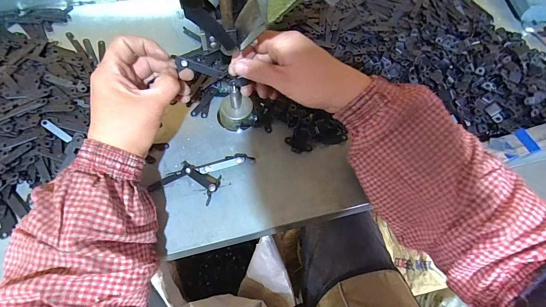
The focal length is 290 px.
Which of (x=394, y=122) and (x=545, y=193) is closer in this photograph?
(x=394, y=122)

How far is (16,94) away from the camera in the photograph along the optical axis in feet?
1.086

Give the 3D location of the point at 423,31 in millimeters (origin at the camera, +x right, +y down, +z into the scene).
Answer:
(225, -182, 430)

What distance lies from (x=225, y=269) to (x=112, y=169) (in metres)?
0.738

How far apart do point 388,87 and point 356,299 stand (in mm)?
338

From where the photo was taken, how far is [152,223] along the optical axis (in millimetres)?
273

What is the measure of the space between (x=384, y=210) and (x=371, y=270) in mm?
229

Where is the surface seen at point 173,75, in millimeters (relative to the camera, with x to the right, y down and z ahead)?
(-99, -77, 286)

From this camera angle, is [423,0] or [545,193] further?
[545,193]

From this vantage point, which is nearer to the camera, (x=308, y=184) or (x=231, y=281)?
(x=308, y=184)

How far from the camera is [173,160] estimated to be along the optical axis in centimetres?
33.7

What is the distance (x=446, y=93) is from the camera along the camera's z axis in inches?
14.53

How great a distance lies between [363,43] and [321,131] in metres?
0.157

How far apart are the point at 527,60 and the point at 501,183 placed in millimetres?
267

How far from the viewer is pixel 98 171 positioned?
244 mm

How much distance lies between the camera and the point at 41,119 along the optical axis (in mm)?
318

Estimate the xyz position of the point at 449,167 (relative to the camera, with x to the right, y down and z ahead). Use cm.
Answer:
(15.3, 1.3, 25.1)

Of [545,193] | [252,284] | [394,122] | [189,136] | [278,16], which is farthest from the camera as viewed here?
[545,193]

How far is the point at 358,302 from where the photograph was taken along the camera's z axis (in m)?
0.443

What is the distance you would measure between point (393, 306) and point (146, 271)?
373 mm

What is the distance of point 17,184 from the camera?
30.4 centimetres

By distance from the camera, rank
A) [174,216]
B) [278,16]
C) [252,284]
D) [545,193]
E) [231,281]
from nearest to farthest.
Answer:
1. [278,16]
2. [174,216]
3. [252,284]
4. [231,281]
5. [545,193]

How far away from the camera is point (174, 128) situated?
1.198 ft
